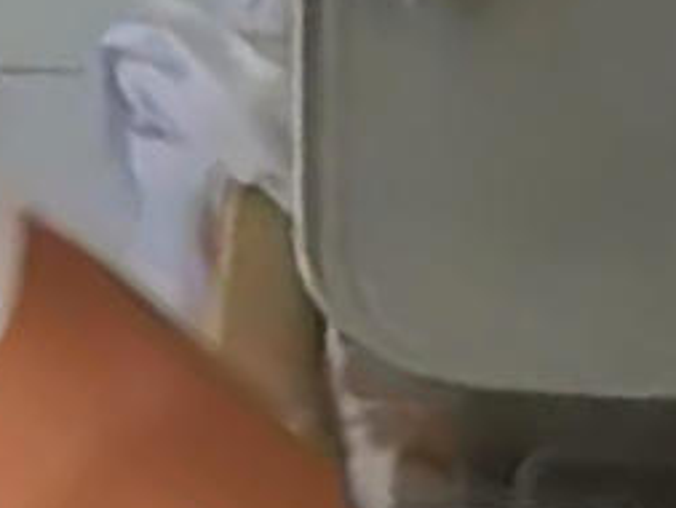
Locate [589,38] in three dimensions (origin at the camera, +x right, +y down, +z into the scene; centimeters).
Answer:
(12.4, -10.6, 101.7)

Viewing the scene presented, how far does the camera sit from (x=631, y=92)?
39.30 inches

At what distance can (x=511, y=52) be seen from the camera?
3.370 feet

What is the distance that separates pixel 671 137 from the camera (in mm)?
988

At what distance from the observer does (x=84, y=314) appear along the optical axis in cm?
36.9

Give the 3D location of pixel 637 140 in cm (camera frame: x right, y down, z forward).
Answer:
(14.4, -5.5, 98.8)

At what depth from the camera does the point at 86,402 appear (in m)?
0.354

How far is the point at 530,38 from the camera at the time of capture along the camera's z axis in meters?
1.026

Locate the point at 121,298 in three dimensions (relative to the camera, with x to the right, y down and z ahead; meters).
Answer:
(-0.039, 0.008, 0.374)

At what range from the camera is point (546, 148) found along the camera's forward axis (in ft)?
3.303

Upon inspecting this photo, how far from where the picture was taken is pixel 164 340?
0.370 meters

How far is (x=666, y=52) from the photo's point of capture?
1007mm
